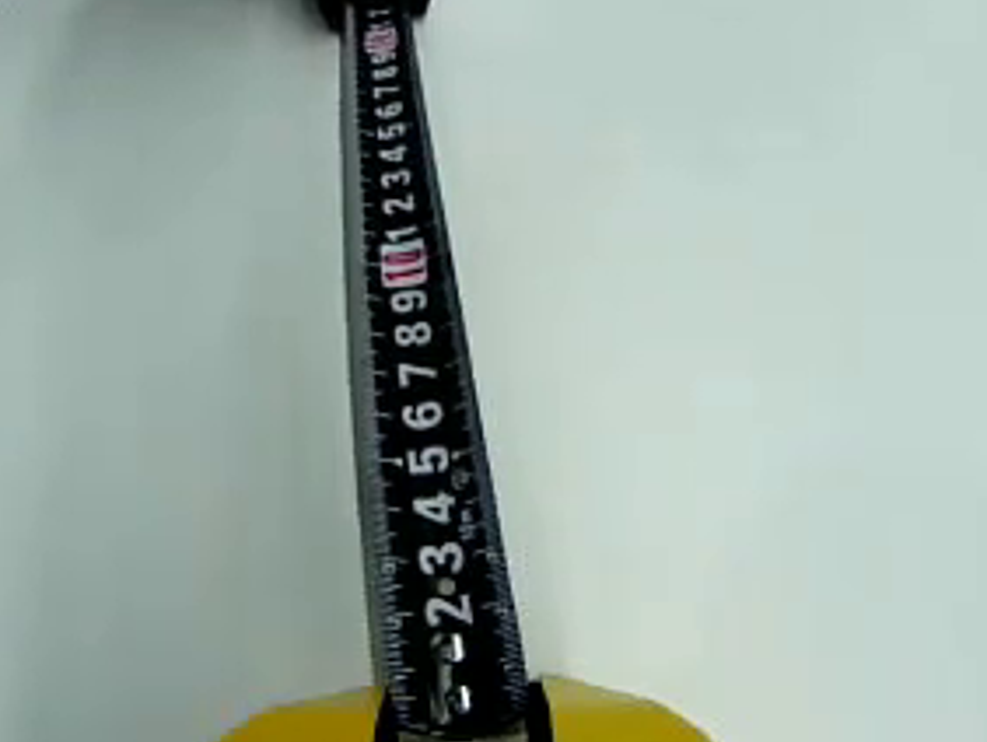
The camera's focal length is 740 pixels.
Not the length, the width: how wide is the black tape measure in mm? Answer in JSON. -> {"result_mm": 24}
